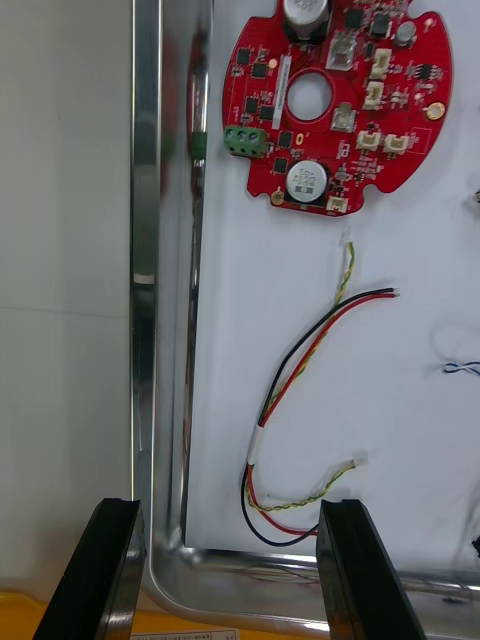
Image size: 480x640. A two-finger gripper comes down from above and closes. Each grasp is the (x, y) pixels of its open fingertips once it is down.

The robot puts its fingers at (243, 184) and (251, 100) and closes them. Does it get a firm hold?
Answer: Yes

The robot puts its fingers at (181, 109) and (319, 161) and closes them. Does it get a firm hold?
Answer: No

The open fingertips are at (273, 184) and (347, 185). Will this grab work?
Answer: Yes

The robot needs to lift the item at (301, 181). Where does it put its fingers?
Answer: [[283, 221], [337, 142]]

